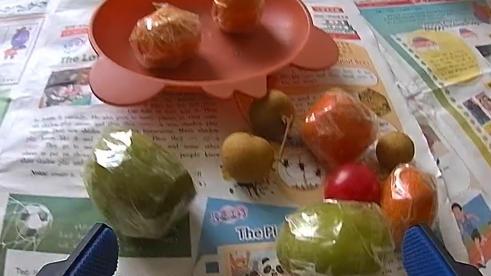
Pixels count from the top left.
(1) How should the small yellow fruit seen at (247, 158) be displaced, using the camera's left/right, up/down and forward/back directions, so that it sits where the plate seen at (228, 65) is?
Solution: left 1.5 centimetres, up 5.9 centimetres, forward 6.3 centimetres
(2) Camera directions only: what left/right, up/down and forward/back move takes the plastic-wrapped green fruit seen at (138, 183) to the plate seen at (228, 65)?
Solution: right 2.8 centimetres, up 6.8 centimetres, forward 10.3 centimetres
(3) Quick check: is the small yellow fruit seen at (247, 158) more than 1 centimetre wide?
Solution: yes
